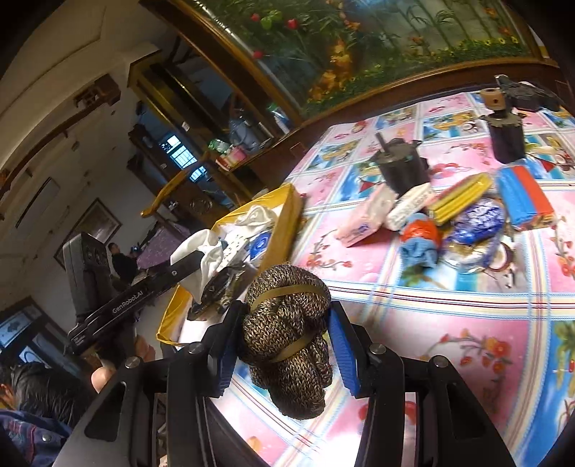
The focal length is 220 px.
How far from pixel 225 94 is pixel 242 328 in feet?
8.359

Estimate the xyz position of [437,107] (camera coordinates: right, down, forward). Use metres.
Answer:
(0.378, -0.346, 0.360)

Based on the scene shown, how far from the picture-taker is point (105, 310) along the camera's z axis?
5.38 inches

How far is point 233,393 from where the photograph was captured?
207 millimetres

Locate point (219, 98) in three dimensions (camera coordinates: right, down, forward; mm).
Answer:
(-711, -1659, 1975)

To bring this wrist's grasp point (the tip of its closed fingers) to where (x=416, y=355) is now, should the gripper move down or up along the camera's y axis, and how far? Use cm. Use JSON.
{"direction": "down", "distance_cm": 4.5}

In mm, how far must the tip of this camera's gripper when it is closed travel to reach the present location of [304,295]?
24

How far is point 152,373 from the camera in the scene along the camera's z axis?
6.4 cm

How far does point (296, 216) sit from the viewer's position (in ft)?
1.258

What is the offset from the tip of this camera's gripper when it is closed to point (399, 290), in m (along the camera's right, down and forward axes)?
(0.105, 0.002, 0.050)

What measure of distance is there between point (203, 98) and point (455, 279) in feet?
8.748

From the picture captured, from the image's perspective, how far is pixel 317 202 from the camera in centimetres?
40.0

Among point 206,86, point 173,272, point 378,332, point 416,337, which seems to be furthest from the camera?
point 206,86

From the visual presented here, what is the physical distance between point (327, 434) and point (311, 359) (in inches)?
3.84

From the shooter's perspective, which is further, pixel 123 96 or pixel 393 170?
pixel 123 96

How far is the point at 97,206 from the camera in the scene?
3.478 metres

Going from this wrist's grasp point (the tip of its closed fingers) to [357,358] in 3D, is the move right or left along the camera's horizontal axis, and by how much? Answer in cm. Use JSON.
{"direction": "right", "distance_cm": 2.5}

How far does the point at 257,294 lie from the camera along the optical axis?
0.377 ft

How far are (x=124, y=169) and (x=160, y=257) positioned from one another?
247.2 centimetres

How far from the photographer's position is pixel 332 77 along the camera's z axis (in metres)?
1.061

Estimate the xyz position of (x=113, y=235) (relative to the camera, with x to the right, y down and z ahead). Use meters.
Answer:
(-3.674, -0.269, 3.730)

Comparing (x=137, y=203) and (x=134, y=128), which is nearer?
(x=134, y=128)

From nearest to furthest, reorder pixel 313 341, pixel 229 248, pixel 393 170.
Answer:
1. pixel 313 341
2. pixel 393 170
3. pixel 229 248

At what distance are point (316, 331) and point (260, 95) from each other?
74.74 inches

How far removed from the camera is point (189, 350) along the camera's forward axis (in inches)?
2.97

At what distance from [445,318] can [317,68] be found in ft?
5.053

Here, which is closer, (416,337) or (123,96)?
(416,337)
